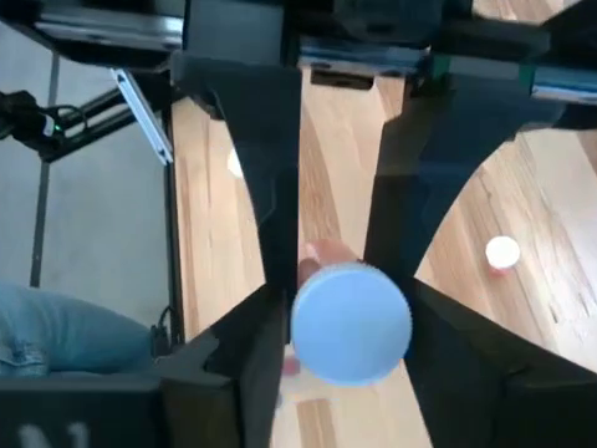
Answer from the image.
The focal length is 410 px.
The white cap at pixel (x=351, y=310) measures 27 mm across.
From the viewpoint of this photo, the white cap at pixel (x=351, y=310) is 90 mm away.
